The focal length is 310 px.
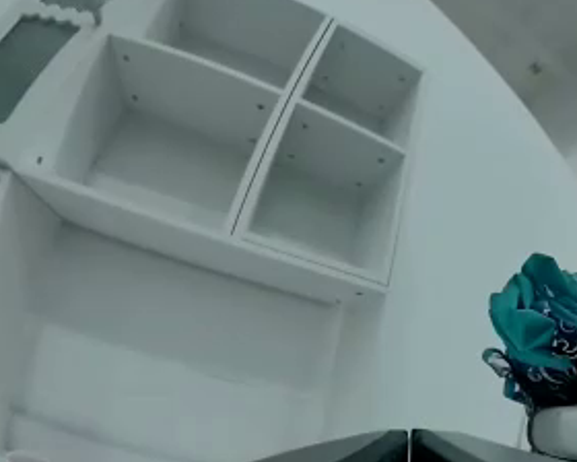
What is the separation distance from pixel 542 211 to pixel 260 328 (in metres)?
1.409

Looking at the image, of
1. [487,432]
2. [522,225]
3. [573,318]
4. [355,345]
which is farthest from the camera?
[522,225]

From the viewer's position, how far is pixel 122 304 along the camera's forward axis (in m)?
0.763

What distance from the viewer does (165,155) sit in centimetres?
89.1

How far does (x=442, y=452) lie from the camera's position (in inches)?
2.72

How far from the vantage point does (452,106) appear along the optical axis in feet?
4.022

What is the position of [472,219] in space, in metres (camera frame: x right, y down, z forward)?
(0.690, -0.064, 1.049)

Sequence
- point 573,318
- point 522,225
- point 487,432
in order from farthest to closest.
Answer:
point 522,225
point 487,432
point 573,318

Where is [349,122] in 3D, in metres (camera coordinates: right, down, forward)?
(0.129, -0.253, 0.713)

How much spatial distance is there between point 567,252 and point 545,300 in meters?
1.594

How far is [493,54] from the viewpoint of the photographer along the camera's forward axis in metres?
4.098

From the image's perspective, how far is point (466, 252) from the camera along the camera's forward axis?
0.991 m

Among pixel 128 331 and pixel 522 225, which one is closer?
pixel 128 331

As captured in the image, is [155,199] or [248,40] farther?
[248,40]

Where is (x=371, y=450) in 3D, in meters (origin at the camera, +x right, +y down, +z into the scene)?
(0.021, 0.068, 0.079)

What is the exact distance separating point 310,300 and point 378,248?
0.877ft

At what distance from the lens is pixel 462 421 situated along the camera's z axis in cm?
77.8

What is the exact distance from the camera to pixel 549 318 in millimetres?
131

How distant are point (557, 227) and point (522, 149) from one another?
0.461 meters

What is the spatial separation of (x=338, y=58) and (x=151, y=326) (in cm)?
89.3

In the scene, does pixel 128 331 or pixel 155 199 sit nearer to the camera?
pixel 128 331

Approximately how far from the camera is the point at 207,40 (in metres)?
1.030

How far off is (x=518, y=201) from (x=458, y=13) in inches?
172.31
